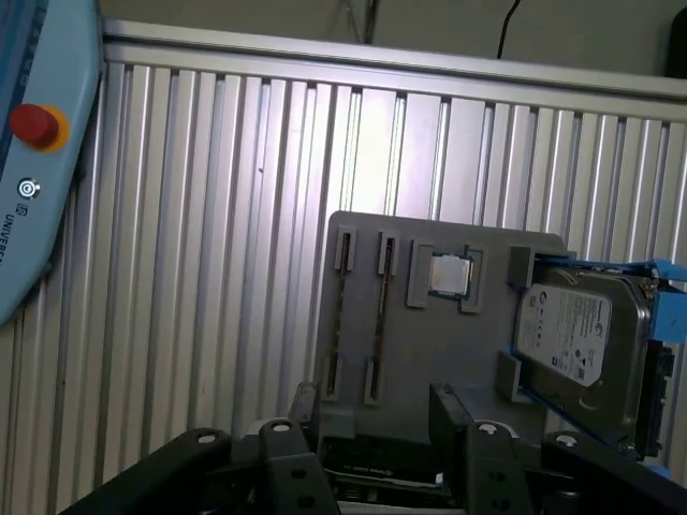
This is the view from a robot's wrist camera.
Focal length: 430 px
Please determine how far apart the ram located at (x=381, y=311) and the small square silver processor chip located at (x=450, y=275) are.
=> 6.6 cm
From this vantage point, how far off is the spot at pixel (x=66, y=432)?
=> 38.0 cm
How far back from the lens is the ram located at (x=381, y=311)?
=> 36.6 cm
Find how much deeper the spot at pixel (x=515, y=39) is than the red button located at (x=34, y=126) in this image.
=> 48.7 cm
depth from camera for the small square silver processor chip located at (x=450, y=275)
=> 36.0 cm
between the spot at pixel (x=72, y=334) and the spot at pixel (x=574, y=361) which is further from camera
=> The spot at pixel (x=72, y=334)
